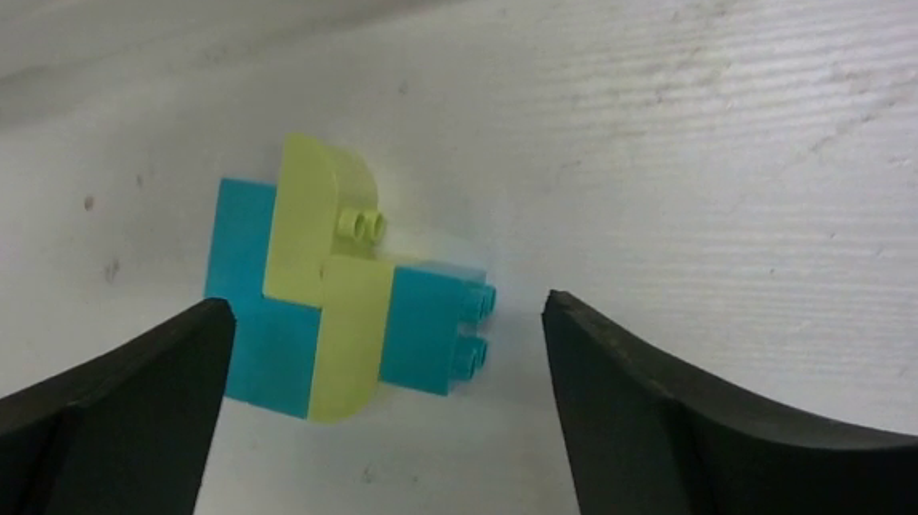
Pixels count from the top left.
**Question:** Quick check: is the yellow-green brick near (327, 202) within 70 mm of the fingertips on the gripper, as the crow flies? Yes or no?
**Answer:** yes

**Question:** Quick check: is the end effector to the left of the teal lego near (435, 351)? Yes or no?
**Answer:** yes

**Question:** To head to the teal lego near (435, 351), should the yellow-green brick near (327, 202) move down or up in the image?
**Answer:** down

